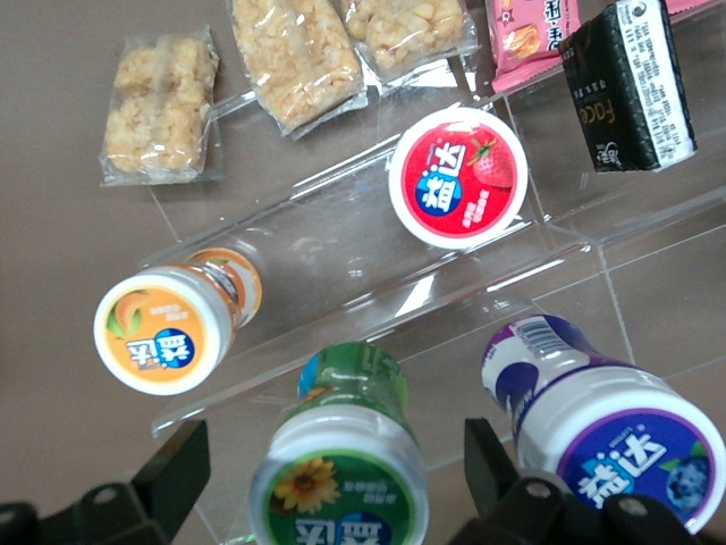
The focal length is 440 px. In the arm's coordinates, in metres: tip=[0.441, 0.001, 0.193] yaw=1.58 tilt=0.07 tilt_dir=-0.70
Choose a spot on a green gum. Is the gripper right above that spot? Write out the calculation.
Green gum: at (339, 459)
Where the gripper would land: (340, 423)
Error right in the picture ≈ 0.004 m
Error up in the picture ≈ 0.005 m, ignoring height (the point only appears below the landing spot because of the viewpoint)
Picture right, in the arm's axes = (cos(yaw), sin(yaw)) = (cos(1.58), sin(1.58)) = (-0.009, 1.000)
Picture up, in the arm's axes = (-sin(yaw), cos(yaw)) = (-1.000, -0.009)
Move = error right · picture right + error up · picture up = 0.004 · (-0.009, 1.000) + 0.005 · (-1.000, -0.009) = (-0.005, 0.004) m
New position = tip + move = (0.441, 0.001) + (-0.005, 0.004) = (0.436, 0.005) m
Distance to move = √((-0.005)² + 0.004²) = 0.006 m
Lined up (within 0.02 m)? 0.006 < 0.02, so yes
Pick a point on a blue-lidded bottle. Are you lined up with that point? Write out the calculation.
Blue-lidded bottle: at (606, 425)
Where the gripper would land: (340, 423)
Error right in the picture ≈ 0.078 m
Error up in the picture ≈ 0.014 m
Picture right, in the arm's axes = (cos(yaw), sin(yaw)) = (cos(1.58), sin(1.58)) = (-0.009, 1.000)
Picture up, in the arm's axes = (-sin(yaw), cos(yaw)) = (-1.000, -0.009)
Move = error right · picture right + error up · picture up = 0.078 · (-0.009, 1.000) + 0.014 · (-1.000, -0.009) = (-0.015, 0.078) m
New position = tip + move = (0.441, 0.001) + (-0.015, 0.078) = (0.426, 0.079) m
Distance to move = √((-0.015)² + 0.078²) = 0.079 m
Lined up (within 0.02 m)? 0.079 ≥ 0.02, so no
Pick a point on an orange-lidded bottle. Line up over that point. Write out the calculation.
Orange-lidded bottle: at (171, 325)
Where the gripper would land: (340, 423)
Error right in the picture ≈ -0.074 m
Error up in the picture ≈ 0.028 m
Picture right, in the arm's axes = (cos(yaw), sin(yaw)) = (cos(1.58), sin(1.58)) = (-0.009, 1.000)
Picture up, in the arm's axes = (-sin(yaw), cos(yaw)) = (-1.000, -0.009)
Move = error right · picture right + error up · picture up = -0.074 · (-0.009, 1.000) + 0.028 · (-1.000, -0.009) = (-0.027, -0.074) m
New position = tip + move = (0.441, 0.001) + (-0.027, -0.074) = (0.414, -0.073) m
Distance to move = √((-0.027)² + (-0.074)²) = 0.079 m
Lined up to begin with (within 0.02 m)? 0.079 ≥ 0.02, so no
